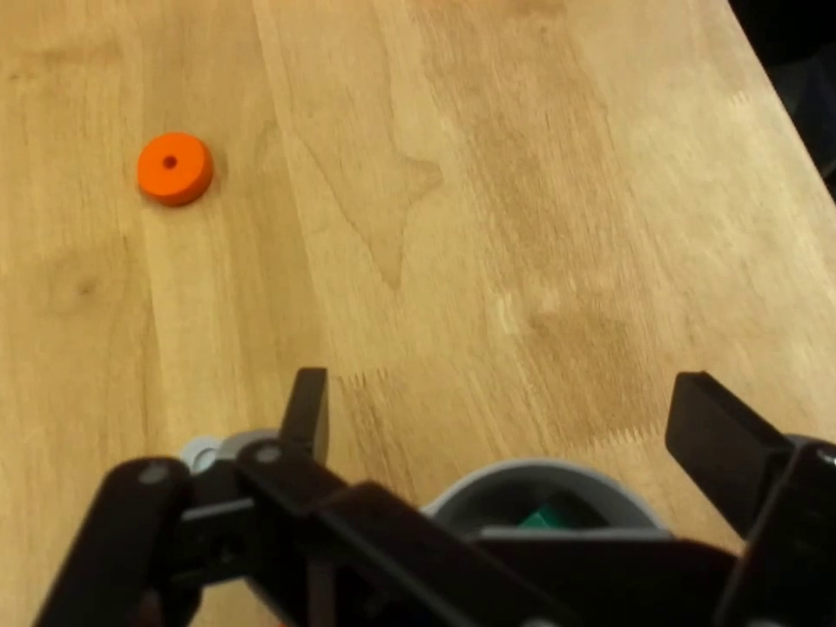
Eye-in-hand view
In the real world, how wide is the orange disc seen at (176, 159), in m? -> 0.04 m
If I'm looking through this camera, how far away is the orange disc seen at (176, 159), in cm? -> 31 cm
